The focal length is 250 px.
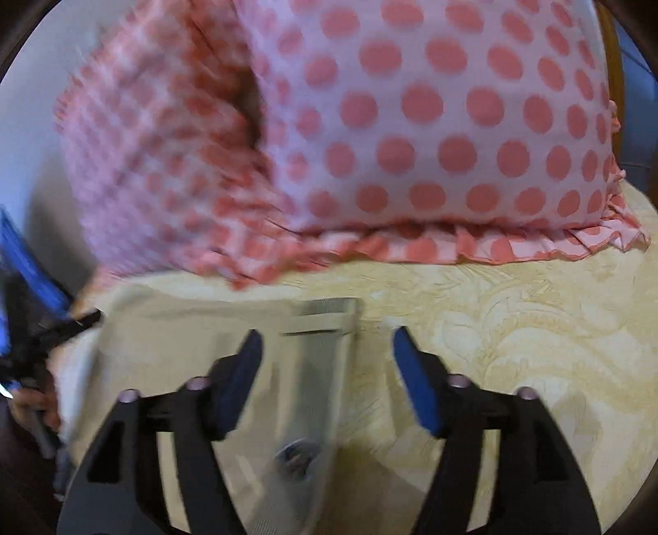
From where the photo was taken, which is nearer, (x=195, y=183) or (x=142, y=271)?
(x=195, y=183)

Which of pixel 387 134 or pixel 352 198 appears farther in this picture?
pixel 352 198

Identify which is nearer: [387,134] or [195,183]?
[387,134]

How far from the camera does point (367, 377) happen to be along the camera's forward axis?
0.501ft

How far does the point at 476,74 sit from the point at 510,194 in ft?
0.295

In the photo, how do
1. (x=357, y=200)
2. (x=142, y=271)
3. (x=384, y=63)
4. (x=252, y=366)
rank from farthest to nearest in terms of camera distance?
(x=142, y=271), (x=357, y=200), (x=384, y=63), (x=252, y=366)

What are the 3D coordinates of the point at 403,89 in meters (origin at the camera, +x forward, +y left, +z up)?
(0.128, -0.048, 0.114)

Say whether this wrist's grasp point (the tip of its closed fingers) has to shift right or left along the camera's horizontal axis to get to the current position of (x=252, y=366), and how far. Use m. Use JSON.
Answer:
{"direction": "left", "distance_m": 0.034}

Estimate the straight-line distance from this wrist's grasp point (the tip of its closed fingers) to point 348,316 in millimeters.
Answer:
32

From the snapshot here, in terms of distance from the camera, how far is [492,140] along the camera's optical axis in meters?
0.127

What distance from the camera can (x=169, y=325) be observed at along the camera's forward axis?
0.232 metres

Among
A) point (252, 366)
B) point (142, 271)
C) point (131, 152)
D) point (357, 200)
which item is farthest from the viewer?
point (142, 271)

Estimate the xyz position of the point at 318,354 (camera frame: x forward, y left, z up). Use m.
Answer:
(0.145, 0.006, -0.051)

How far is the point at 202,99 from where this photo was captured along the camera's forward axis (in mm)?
230

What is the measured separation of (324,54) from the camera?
0.129 metres

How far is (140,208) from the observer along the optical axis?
0.264 m

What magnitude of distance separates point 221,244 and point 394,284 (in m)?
0.191

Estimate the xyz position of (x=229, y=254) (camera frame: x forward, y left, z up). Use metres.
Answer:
(0.259, 0.107, 0.015)

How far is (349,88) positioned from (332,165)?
2.45 inches

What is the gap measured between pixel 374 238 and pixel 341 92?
12.7 cm

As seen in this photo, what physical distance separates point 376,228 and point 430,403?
0.171 m

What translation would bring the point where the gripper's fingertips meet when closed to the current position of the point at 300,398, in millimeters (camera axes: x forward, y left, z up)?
(4, 18, -39)

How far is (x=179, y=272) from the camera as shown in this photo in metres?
0.313

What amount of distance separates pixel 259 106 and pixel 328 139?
0.585 feet

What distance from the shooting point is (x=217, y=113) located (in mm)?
251

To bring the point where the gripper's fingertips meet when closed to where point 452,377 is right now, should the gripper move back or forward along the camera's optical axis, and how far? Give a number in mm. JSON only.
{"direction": "back", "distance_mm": 51}

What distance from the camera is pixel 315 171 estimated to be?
19.4 centimetres
